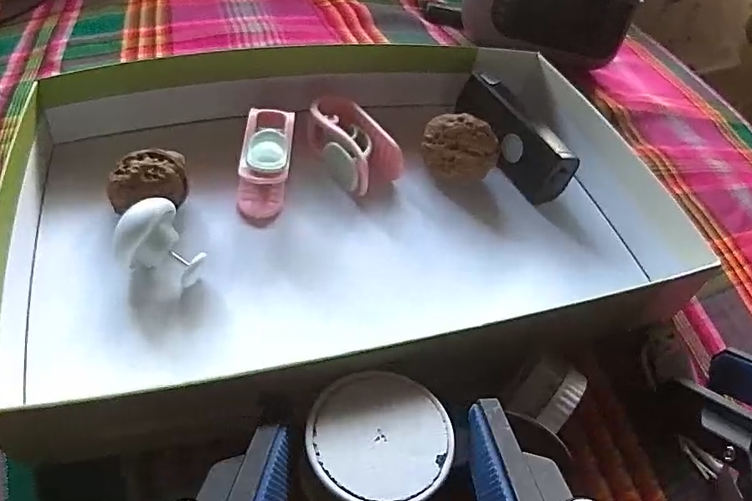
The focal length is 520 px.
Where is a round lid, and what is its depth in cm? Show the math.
Position in the image: (379, 440)
Edges: (302, 443), (455, 458)
Size in the image = √((455 - 302)² + (458 - 443)²) = 154 px
Real size ≈ 3.4 cm
Distance = focal length × real size / size in the image = 520 × 3.4 / 154 = 11.5 cm
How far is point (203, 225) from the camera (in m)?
0.176
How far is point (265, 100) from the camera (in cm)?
21.5
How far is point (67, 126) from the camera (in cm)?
18.4
